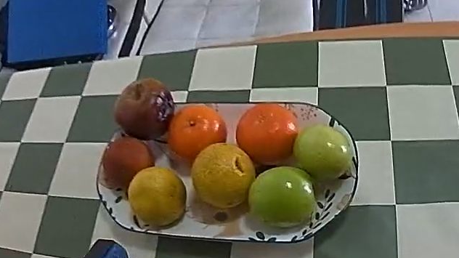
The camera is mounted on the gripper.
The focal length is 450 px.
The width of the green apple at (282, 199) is 5.9 cm.
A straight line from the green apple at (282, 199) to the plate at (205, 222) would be 9.4 cm long.
